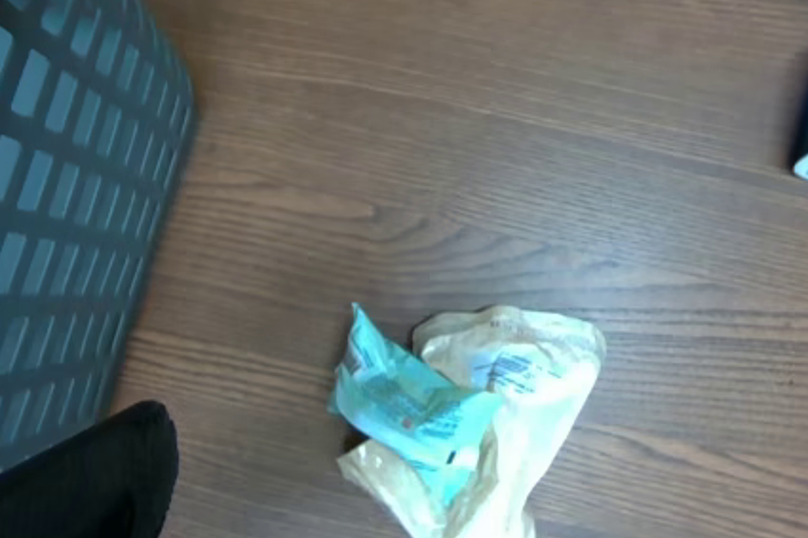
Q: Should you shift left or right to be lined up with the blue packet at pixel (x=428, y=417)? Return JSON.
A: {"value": "left"}
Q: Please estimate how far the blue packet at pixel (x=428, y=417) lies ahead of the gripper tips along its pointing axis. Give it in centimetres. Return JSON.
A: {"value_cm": 21.0}
